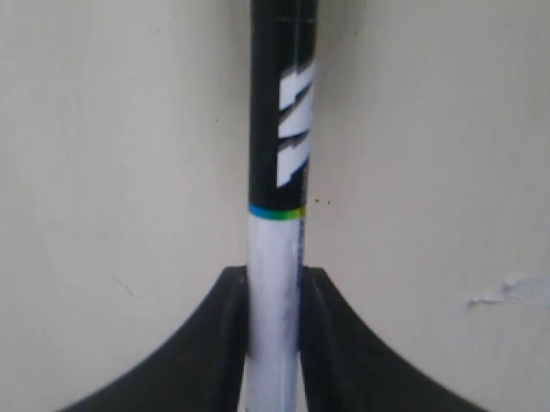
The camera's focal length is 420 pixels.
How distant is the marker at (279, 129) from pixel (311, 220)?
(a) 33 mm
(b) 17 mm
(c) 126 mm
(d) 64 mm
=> (c)
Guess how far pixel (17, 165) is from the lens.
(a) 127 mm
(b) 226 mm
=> (b)
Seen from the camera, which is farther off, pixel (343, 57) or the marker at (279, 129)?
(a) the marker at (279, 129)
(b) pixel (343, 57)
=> (b)
